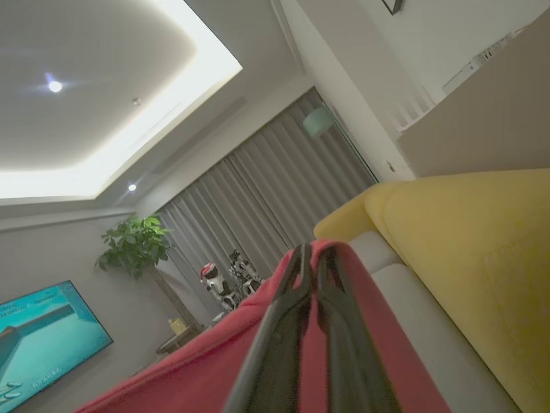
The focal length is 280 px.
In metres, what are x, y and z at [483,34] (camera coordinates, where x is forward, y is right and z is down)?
(0.843, 0.661, -0.551)

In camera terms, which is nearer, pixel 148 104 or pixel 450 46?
pixel 450 46

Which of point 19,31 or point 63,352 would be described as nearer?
point 19,31

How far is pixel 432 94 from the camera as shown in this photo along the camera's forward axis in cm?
142.5

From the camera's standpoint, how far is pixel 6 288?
2.351m

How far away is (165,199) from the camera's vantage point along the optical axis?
13.605 feet

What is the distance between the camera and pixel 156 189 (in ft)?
13.661

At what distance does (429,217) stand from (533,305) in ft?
1.048

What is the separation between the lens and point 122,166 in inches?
132.53

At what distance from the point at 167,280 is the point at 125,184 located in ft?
4.250

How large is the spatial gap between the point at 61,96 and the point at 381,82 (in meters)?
2.327

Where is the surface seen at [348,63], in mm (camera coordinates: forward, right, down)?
(1649, 424, -824)

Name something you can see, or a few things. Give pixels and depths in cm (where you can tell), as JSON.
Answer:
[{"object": "ledge", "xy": [546, 102], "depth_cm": 44.3}, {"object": "white strip", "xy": [479, 55]}, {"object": "TV", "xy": [19, 339], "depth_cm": 212.7}]

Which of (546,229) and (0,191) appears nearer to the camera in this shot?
(546,229)

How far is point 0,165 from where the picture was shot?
2.585 meters

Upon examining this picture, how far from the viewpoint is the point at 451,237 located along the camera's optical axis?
1.555ft

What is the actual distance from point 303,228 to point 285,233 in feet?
0.855

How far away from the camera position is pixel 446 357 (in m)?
0.611
